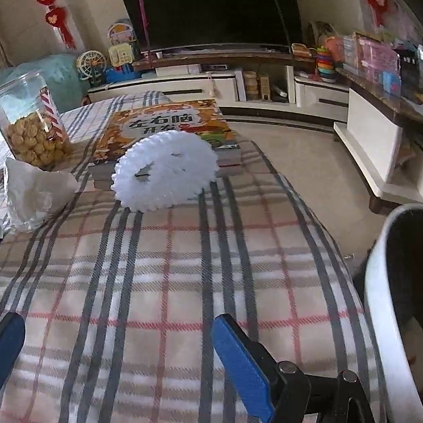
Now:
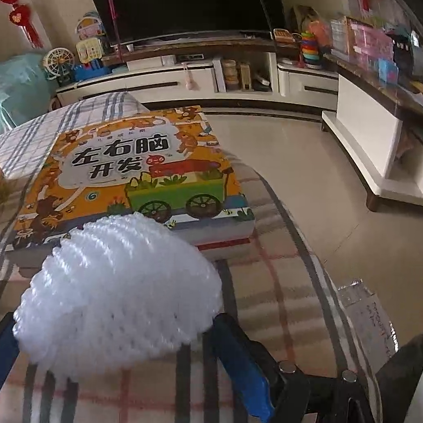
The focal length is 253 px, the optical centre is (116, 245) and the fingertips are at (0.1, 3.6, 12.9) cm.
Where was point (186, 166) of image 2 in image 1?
[203, 128]
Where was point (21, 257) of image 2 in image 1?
[99, 170]
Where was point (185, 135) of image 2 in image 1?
[203, 114]
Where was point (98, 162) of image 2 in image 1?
[147, 126]
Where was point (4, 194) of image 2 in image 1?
[69, 150]
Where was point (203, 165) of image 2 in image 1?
[213, 128]
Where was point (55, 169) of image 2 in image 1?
[117, 130]
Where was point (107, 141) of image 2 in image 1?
[152, 116]
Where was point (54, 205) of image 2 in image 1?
[120, 145]
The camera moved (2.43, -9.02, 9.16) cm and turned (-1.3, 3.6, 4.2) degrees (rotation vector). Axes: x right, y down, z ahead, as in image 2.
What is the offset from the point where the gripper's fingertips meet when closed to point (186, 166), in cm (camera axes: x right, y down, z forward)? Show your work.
In image 1: (203, 128)
Lens distortion: too large to triangulate
Depth ≈ 16.6 cm
Right of the camera ≈ 4.9 cm
Down from the camera ≈ -5.5 cm
Offset = (right, down, depth) - fingertips = (4.9, -5.5, 16.6) - (0.1, 3.6, 12.9) = (4.8, -9.1, 3.7) cm
Between the fingers? no
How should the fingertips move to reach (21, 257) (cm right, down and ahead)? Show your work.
In image 1: (99, 170)
Lens distortion: small
With the camera's turn undone = (99, 170) rotated by (1.3, -3.6, -4.2) degrees = (77, 165)
Parallax in y = 165 - 257 = -92 px
Pixels from centre = 165 - 245 = -80 px
Depth = (focal length · move down - pixels from centre · move ahead) / parallax = (253 · (-9.02) - (-80) · 9.16) / (-92) = (-2282.06 - (-732.8)) / (-92) = -1549.26 / (-92) = 16.8 cm
Right of the camera ≈ -6.6 cm
Down from the camera ≈ 0.9 cm
Offset = (right, down, depth) - fingertips = (-6.6, 0.9, 16.8) - (0.1, 3.6, 12.9) = (-6.7, -2.7, 3.9) cm
Between the fingers? no
